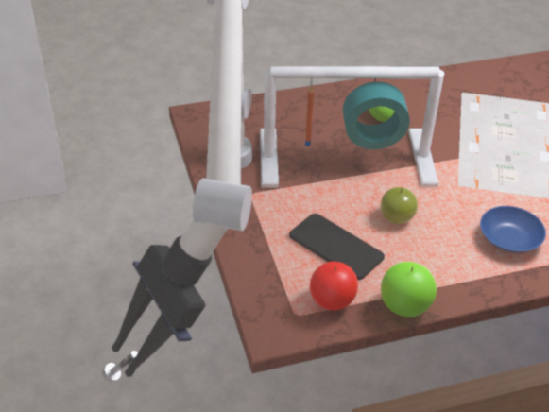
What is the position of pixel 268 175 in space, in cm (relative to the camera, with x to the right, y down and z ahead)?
(-1.0, -5.5, 148.0)

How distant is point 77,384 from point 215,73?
124.9 centimetres

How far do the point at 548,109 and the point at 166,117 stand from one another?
1584 millimetres

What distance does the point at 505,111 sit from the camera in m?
1.66

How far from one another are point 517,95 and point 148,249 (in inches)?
38.30

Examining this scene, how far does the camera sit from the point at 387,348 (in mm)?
2213

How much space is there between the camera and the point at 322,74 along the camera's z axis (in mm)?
1395

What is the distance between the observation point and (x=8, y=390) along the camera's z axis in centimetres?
209.5

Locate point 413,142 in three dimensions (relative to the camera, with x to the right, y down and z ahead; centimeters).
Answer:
(26.2, -12.0, 155.9)

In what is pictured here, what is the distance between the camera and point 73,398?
2.08 m

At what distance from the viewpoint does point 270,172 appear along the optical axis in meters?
1.49

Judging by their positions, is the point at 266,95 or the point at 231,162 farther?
the point at 266,95

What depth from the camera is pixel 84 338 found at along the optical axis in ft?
7.28

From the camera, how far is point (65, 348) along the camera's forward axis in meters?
2.19

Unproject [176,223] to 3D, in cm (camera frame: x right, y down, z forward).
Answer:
(-30.1, 5.3, 254.6)

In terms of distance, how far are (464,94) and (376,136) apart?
1.095ft

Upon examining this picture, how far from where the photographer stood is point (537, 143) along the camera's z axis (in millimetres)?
1583

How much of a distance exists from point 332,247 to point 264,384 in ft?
2.84

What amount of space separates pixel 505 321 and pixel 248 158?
3.665ft
